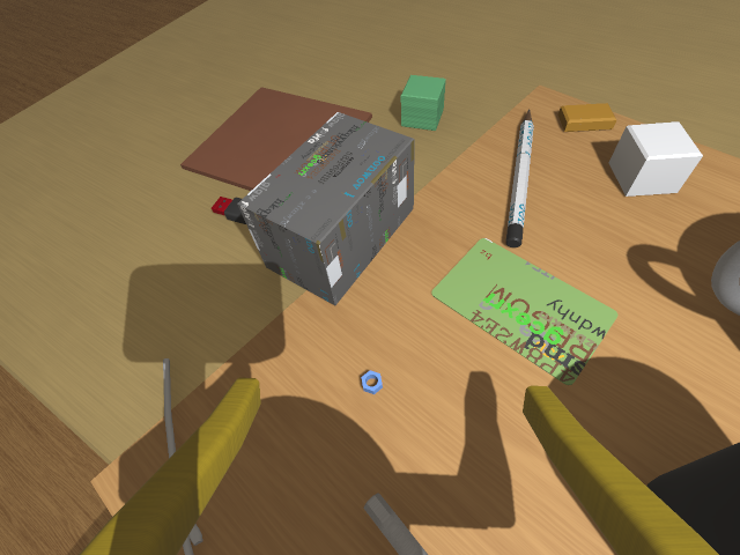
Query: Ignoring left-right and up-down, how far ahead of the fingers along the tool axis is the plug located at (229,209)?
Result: I'd say 13.9cm.
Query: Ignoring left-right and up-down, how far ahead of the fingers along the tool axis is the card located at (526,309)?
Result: I'd say 7.4cm.
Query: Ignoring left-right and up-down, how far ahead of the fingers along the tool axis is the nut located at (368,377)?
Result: I'd say 4.6cm.
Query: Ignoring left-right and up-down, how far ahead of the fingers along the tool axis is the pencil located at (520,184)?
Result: I'd say 13.8cm.
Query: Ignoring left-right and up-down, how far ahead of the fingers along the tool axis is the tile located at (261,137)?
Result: I'd say 20.4cm.
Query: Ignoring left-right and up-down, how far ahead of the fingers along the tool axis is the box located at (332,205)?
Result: I'd say 6.7cm.
